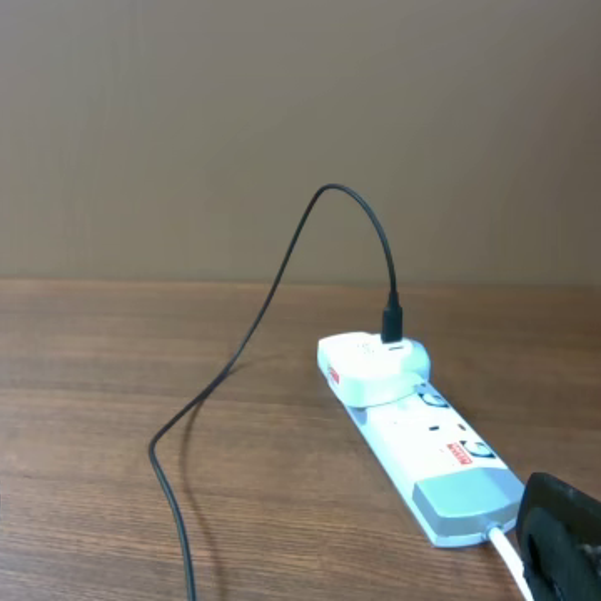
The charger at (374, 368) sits 37 cm from the camera.
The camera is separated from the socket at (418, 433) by 35 cm.
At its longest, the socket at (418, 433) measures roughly 15 cm.
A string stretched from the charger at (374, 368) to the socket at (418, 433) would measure 5 cm.
